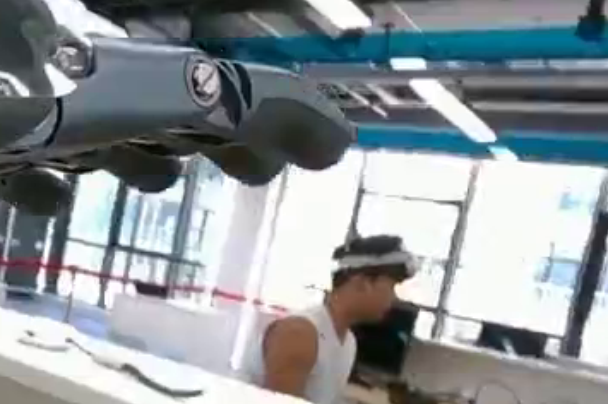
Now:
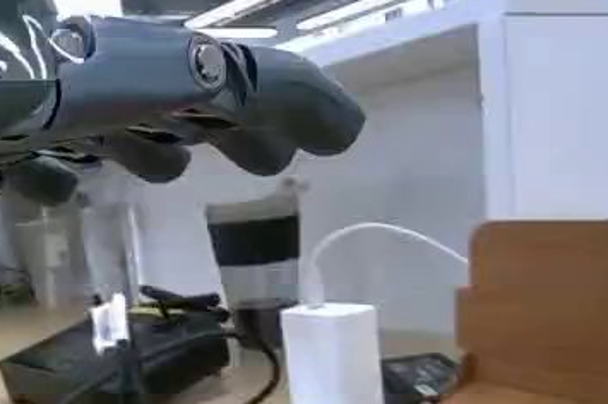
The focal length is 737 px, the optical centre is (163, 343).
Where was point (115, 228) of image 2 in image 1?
out of view
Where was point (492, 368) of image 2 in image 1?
out of view
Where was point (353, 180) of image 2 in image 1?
out of view
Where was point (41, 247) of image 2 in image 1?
out of view
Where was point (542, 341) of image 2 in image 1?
out of view
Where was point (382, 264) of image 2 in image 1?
out of view
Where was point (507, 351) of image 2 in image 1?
out of view
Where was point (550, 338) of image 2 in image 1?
out of view
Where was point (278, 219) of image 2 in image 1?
out of view
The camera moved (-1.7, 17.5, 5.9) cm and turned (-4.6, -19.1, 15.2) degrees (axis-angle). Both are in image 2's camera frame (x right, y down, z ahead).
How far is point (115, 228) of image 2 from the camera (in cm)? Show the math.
In image 1: out of view, so can't triangulate
Depth by eye ≈ 105.4 cm
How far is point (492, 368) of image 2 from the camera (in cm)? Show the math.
In image 1: out of view, so can't triangulate
Depth by eye ≈ 26.3 cm
